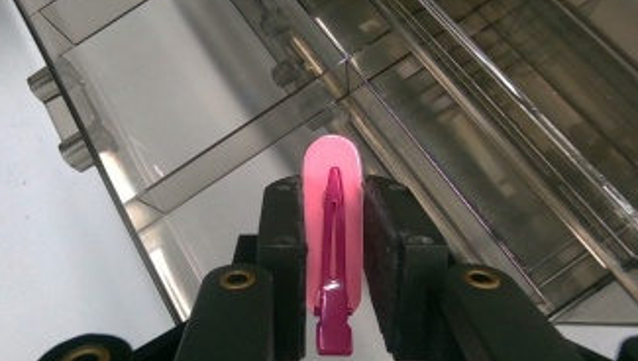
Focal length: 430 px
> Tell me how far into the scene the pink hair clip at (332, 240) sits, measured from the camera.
About 9.7 cm
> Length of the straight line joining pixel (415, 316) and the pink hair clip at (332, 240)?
About 2.7 cm
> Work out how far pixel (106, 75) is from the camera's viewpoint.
About 21.9 cm
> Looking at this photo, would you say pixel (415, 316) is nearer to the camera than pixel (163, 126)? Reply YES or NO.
YES
